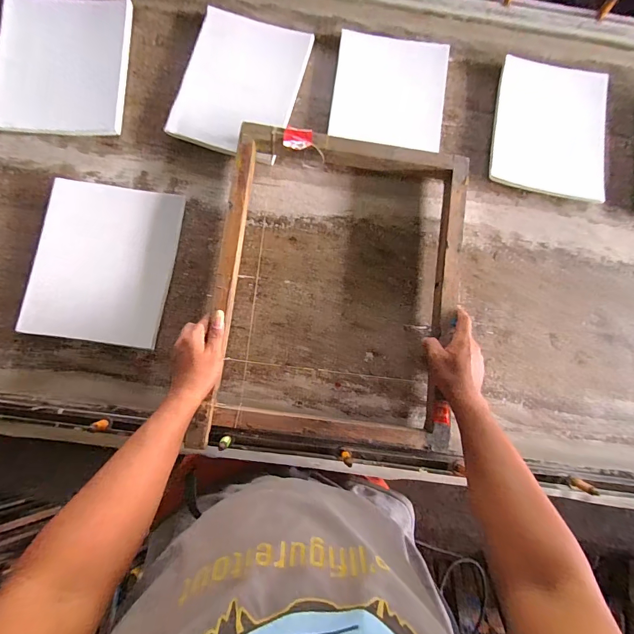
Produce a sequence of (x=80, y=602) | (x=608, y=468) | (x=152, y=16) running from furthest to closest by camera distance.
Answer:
(x=152, y=16) > (x=608, y=468) > (x=80, y=602)

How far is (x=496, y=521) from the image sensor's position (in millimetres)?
404

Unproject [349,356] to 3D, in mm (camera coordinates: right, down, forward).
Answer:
(57, 69, 618)

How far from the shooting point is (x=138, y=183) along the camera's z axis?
0.635 m

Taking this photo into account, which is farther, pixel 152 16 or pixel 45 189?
pixel 152 16

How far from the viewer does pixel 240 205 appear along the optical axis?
59.0cm

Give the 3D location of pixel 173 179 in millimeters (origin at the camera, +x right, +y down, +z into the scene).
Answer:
(-258, -245, 641)

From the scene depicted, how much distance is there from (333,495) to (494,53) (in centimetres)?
85.3

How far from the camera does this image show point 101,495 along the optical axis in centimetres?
37.7

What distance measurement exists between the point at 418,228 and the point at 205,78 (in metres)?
0.472

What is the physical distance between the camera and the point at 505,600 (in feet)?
1.192

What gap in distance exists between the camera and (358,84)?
2.198 feet

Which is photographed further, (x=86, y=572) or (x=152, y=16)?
(x=152, y=16)

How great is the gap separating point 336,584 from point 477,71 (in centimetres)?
87.5

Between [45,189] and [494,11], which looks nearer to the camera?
[45,189]

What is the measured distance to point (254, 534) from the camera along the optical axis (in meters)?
0.360

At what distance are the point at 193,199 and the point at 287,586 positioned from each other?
58.2cm

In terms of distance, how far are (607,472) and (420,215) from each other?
54.4 centimetres

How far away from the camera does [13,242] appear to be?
603mm

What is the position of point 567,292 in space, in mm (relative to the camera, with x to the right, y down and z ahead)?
(449, -45, 642)

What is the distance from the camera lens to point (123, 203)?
2.035ft

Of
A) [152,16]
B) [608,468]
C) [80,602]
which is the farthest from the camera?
[152,16]

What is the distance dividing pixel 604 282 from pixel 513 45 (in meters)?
0.494
